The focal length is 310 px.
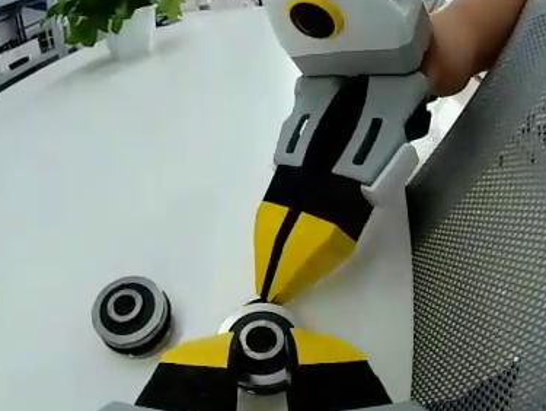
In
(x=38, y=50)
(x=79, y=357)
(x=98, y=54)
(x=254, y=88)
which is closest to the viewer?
(x=79, y=357)

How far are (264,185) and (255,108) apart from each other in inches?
5.74

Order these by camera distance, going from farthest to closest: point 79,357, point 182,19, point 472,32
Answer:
point 182,19
point 472,32
point 79,357

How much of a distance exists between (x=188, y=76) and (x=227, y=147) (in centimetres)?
26.1

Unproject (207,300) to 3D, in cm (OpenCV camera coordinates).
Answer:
(-3.6, 5.2, 16.1)

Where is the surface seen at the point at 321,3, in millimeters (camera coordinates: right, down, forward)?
(21, -89, 114)

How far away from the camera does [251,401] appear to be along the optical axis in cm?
11.9

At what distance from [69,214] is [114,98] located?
0.930 ft

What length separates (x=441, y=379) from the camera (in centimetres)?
12.7

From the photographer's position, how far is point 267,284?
0.14m

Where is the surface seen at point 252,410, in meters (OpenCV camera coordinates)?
(-0.009, 0.091, 0.116)

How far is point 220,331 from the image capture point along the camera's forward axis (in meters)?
0.13

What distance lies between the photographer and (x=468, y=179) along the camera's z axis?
0.19 metres

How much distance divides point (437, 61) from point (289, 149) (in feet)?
0.34

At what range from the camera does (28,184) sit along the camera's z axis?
259mm

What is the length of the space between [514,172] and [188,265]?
0.683 feet

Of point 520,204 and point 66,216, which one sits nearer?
point 520,204

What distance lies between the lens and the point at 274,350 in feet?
0.38

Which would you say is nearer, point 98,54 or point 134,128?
point 134,128

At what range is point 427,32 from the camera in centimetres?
12.7

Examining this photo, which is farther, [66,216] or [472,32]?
[66,216]

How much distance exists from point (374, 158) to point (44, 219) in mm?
261

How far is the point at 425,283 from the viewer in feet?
0.61
